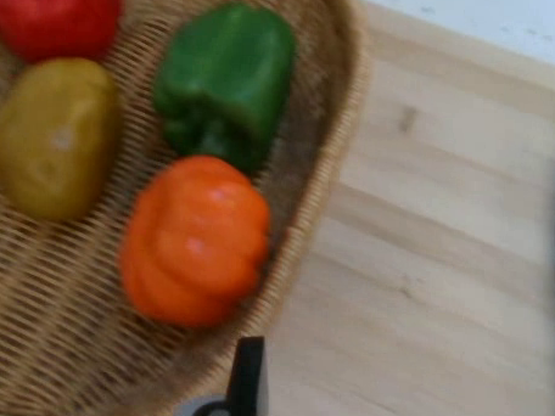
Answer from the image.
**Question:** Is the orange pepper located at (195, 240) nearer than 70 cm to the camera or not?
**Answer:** Yes

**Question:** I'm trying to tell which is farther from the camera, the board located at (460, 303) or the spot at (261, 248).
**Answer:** The board located at (460, 303)

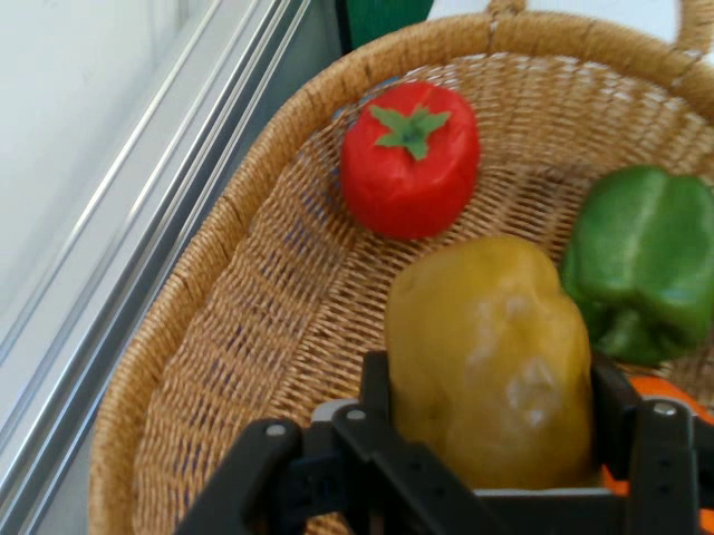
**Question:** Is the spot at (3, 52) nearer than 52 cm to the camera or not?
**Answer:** Yes

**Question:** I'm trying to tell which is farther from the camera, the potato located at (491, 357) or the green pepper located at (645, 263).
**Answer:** The green pepper

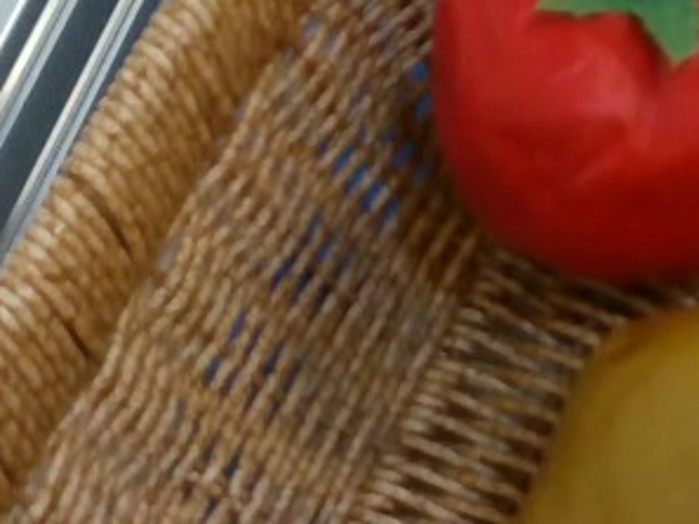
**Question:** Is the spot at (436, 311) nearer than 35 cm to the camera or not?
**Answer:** Yes

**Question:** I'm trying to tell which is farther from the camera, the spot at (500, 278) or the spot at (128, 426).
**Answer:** The spot at (500, 278)

